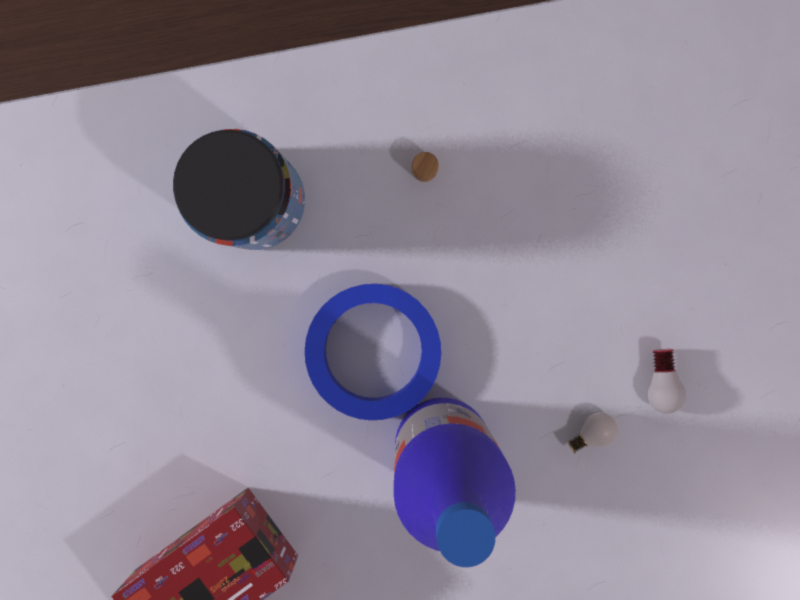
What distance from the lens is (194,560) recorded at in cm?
76.5

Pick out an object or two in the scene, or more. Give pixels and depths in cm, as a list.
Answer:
- box [218, 559]: 76.5 cm
- cylinder [425, 166]: 80.4 cm

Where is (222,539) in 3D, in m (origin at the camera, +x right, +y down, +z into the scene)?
(-0.129, 0.175, 0.765)

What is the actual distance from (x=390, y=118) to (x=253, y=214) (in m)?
0.182

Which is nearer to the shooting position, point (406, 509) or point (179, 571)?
point (406, 509)

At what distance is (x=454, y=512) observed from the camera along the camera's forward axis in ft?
1.759

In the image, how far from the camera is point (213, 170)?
699mm

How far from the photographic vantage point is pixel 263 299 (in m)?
0.835

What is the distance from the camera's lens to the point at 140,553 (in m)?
0.839

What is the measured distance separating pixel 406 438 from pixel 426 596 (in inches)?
7.55

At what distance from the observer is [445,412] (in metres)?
0.742

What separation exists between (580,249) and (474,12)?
1015mm

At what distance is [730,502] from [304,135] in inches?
17.64

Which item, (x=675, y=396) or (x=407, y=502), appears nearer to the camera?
(x=407, y=502)

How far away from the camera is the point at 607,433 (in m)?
0.811

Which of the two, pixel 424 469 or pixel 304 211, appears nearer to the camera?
pixel 424 469

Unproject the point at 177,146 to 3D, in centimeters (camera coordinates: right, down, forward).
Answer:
(-17.6, -12.2, 83.2)

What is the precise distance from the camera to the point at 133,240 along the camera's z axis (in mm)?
834
